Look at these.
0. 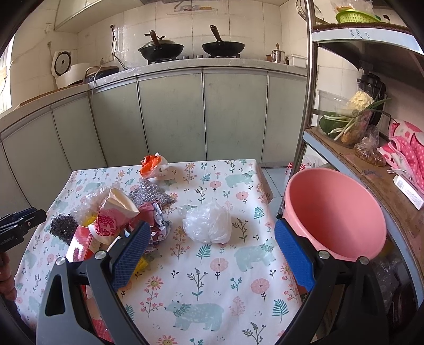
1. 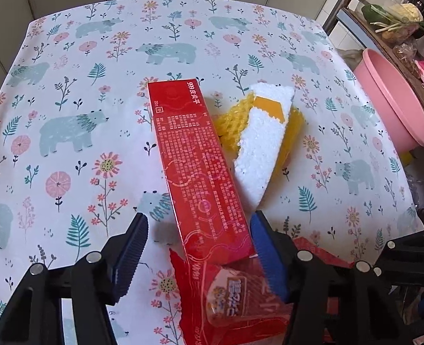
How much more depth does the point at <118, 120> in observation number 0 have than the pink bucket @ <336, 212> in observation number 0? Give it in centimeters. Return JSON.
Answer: {"result_cm": 59}
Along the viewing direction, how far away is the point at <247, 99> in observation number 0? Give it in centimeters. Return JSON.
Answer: {"result_cm": 90}
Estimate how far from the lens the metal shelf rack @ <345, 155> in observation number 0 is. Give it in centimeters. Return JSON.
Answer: {"result_cm": 35}
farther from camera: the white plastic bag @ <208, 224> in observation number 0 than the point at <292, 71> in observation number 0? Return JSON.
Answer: {"result": false}
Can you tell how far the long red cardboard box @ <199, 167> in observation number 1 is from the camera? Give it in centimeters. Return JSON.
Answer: {"result_cm": 12}
